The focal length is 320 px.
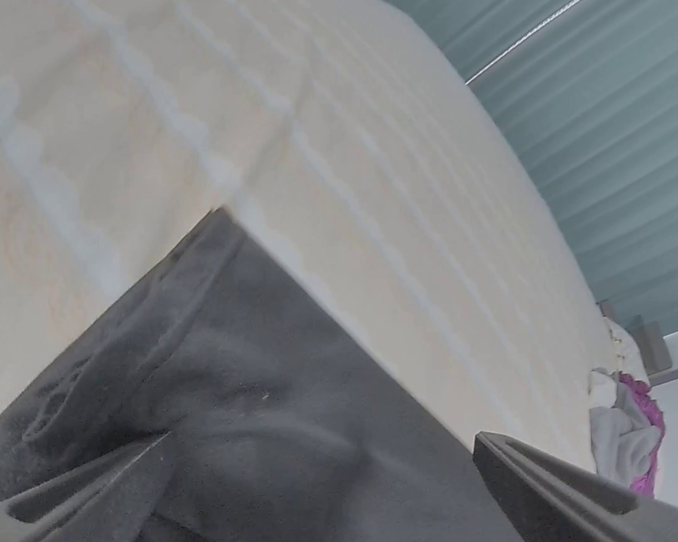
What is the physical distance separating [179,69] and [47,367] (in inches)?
6.78

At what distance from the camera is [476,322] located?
10.73 inches

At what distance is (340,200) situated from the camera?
0.21m

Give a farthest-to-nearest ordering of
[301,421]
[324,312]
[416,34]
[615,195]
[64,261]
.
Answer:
[615,195] → [416,34] → [324,312] → [301,421] → [64,261]

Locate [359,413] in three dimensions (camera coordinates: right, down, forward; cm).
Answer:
(1.0, 6.9, 14.9)

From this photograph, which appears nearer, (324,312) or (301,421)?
(301,421)

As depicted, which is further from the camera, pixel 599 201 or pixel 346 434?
pixel 599 201

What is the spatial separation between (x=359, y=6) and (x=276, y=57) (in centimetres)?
50.6

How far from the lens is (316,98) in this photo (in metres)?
0.25

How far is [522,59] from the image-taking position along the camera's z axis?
3.720 ft

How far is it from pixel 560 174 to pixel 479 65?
60.8 cm

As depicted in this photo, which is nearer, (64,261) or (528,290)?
(64,261)

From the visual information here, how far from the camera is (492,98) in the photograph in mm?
1274

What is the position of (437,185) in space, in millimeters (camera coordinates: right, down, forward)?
(106, -92, 339)

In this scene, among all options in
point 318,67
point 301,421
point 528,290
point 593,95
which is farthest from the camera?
point 593,95

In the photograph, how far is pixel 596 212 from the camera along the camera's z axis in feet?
4.25

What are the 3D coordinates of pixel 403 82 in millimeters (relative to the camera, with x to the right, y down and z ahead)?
(98, -282, 444)

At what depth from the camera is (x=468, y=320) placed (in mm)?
265

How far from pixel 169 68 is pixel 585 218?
68.69 inches

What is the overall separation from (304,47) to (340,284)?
0.816 ft

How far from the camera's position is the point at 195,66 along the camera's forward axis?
171 mm

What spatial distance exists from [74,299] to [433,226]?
26.8 cm

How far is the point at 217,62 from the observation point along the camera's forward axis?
0.19 m
